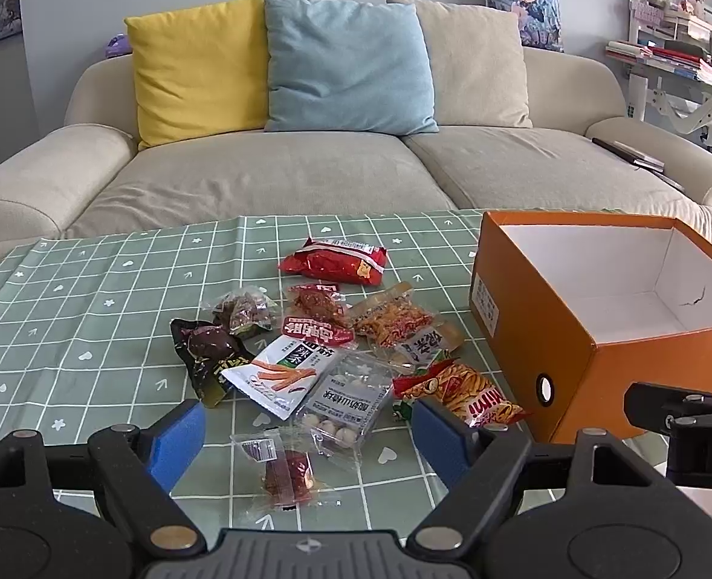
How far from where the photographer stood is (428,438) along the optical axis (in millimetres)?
127

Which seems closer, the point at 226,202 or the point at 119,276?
the point at 119,276

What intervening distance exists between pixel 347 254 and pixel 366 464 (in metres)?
0.281

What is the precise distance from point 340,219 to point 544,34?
1.280 meters

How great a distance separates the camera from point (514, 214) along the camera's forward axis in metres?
0.438

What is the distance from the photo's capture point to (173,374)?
0.395 m

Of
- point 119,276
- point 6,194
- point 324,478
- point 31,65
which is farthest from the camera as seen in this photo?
point 31,65

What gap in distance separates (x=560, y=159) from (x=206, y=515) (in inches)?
40.34

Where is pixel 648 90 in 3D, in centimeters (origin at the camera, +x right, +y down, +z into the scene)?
(122.5, -81.0, 143.3)

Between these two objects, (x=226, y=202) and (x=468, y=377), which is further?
(x=226, y=202)

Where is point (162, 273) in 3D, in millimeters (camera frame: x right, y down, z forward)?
(-251, -22, 549)

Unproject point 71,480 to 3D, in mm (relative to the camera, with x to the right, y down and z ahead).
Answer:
(-63, 43, 80)

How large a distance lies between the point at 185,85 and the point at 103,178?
1.145 ft

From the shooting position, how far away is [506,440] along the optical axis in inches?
3.71

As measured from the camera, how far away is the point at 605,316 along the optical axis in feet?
1.593

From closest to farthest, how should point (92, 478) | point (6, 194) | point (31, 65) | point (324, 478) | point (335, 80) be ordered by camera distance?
point (92, 478) < point (324, 478) < point (6, 194) < point (335, 80) < point (31, 65)

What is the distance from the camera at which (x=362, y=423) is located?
33.4 cm

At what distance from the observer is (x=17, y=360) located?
0.389m

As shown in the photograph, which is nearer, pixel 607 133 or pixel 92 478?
pixel 92 478

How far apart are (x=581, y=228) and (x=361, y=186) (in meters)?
0.439

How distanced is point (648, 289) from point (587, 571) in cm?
60.3

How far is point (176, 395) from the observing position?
1.227ft

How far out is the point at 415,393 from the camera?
333 mm
